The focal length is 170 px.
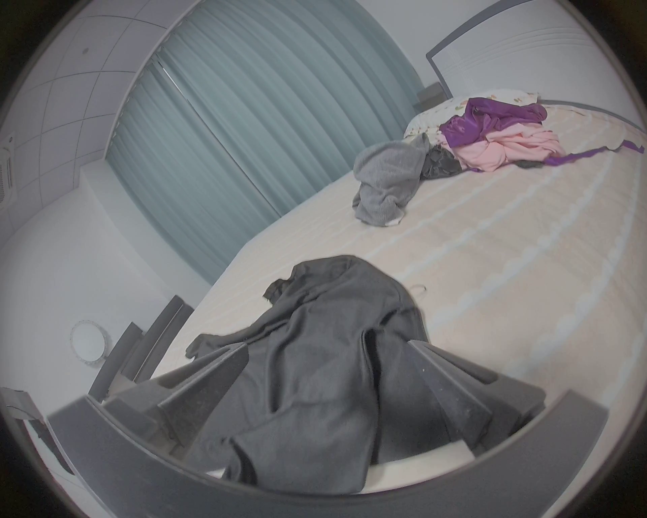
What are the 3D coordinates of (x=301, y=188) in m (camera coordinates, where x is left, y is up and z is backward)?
(0.188, 0.629, -1.488)

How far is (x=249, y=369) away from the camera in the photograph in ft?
0.756

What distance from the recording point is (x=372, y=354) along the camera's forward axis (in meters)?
0.154

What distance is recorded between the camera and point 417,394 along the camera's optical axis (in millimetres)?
104

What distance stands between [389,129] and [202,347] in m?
1.732

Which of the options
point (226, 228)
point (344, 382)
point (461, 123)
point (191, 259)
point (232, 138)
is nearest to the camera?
point (344, 382)

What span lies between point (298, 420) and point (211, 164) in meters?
1.936

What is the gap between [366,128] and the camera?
1166 mm

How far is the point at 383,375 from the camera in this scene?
0.133 m

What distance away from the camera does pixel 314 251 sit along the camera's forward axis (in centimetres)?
42.3

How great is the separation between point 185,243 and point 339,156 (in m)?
2.122

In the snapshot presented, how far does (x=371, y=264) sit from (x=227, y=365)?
0.209 meters

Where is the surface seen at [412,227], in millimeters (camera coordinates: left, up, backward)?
(-145, 51, -263)

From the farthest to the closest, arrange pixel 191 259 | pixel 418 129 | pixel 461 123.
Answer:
pixel 191 259, pixel 418 129, pixel 461 123

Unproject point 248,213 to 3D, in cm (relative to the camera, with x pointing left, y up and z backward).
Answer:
(74.8, 46.3, -164.9)

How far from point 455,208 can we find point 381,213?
124mm

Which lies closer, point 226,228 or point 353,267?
point 353,267

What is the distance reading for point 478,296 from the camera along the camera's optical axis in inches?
5.01

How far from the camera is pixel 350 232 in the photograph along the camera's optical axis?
1.254 ft

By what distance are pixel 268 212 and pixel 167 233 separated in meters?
1.558

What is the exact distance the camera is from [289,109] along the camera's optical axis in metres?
1.107

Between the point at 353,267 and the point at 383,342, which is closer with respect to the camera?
the point at 383,342

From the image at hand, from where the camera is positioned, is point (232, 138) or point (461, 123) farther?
point (232, 138)
